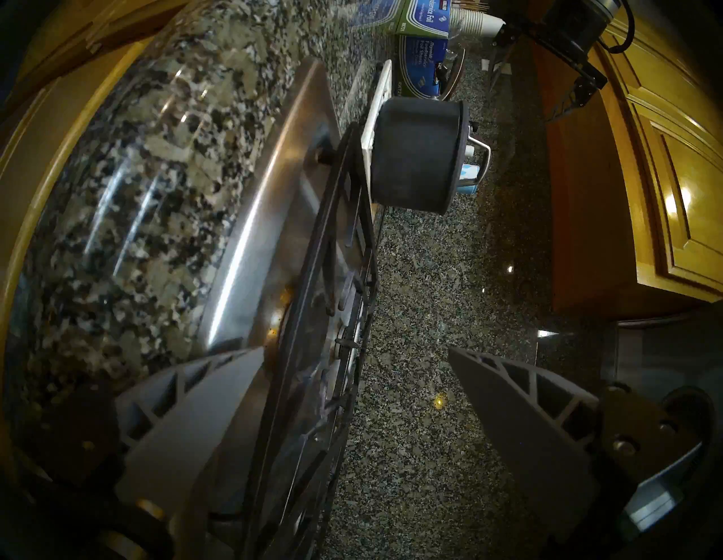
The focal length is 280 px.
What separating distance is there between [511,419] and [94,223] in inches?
5.27

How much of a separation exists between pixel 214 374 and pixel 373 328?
59.8 cm

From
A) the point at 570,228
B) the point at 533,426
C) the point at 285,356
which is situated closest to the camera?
the point at 533,426

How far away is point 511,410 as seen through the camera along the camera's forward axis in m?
0.072

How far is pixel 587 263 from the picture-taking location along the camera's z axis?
510 millimetres

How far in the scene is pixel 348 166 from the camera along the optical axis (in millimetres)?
184

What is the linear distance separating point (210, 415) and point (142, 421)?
2.1 centimetres

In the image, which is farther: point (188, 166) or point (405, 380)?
point (405, 380)

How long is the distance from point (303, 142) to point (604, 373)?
79.6cm

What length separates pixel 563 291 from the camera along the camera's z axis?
58.4 cm

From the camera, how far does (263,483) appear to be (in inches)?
4.89

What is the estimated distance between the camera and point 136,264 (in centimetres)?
7.9

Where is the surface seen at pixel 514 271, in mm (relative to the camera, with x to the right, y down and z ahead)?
(397, -15, 662)

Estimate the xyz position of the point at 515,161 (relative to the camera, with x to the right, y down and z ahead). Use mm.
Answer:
(462, -339, 746)

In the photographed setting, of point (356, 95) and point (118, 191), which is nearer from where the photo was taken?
point (118, 191)

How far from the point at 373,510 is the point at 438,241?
0.659m

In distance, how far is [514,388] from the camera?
71 mm

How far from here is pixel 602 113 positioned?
0.463 meters

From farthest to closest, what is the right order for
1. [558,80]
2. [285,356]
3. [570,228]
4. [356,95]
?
[558,80]
[570,228]
[356,95]
[285,356]

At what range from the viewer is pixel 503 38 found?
0.911ft

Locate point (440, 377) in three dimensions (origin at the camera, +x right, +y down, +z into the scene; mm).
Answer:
(193, 229, 616)

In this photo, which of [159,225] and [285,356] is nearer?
[159,225]

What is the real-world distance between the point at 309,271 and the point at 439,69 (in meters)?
0.555
